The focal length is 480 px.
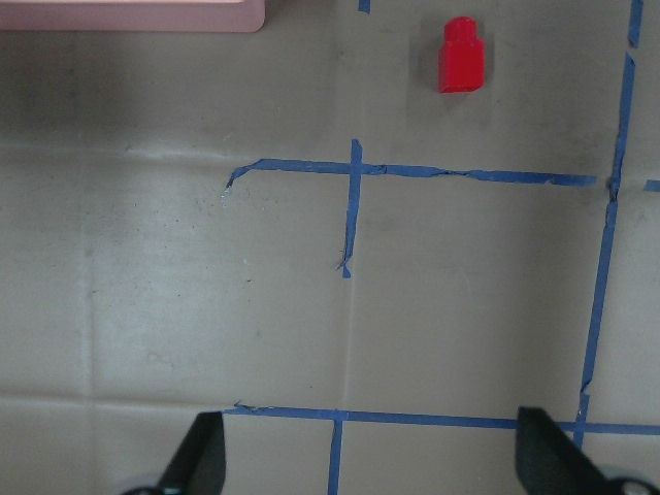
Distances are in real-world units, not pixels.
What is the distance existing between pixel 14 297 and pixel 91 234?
0.325 ft

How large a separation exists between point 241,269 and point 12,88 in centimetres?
26.1

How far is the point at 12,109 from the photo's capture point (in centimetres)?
43.1

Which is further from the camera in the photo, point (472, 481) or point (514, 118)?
point (472, 481)

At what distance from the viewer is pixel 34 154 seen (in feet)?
1.43

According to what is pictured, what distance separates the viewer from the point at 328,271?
0.45 m

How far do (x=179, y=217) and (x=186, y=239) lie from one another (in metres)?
0.02

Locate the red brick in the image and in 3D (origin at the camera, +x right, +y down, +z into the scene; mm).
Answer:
(460, 55), at (106, -159, 396)

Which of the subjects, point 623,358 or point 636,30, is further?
point 623,358

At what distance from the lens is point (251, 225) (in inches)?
17.57

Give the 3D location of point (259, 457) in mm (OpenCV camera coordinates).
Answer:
(-73, 211, 481)

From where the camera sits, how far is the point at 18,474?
48.5cm

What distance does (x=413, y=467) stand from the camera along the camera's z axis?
1.583ft

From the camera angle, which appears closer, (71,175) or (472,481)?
(71,175)

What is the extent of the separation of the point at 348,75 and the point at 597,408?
0.40 metres

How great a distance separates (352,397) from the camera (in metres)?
0.47

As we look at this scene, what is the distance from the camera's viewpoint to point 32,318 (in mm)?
460

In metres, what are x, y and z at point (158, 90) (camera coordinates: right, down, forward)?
(-0.155, -0.141, 0.428)
